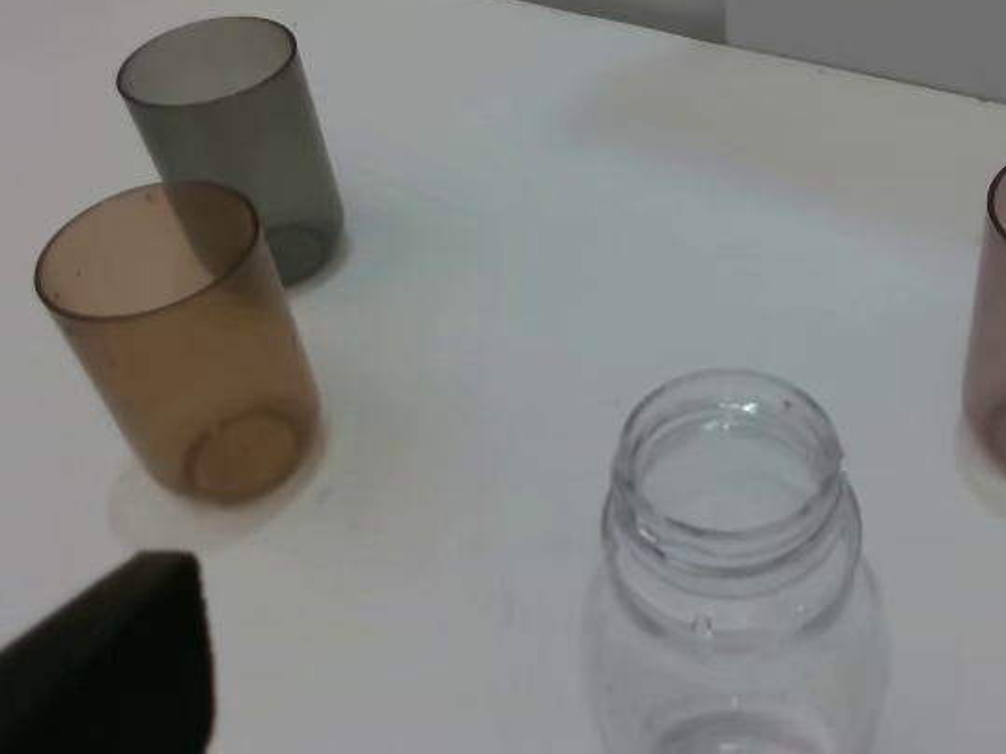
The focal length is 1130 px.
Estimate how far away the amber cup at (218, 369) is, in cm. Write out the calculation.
Actual size: about 11.2 cm
Edge pixels: (113, 198), (285, 478)
Apparent size = sqrt((285 - 113)^2 + (478 - 198)^2) = 329 px
Depth = focal length * actual size / apparent size = 1130 * 11.2 / 329 = 38.5 cm
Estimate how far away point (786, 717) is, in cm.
32.9
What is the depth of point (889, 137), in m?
0.540
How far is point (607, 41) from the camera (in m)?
0.623
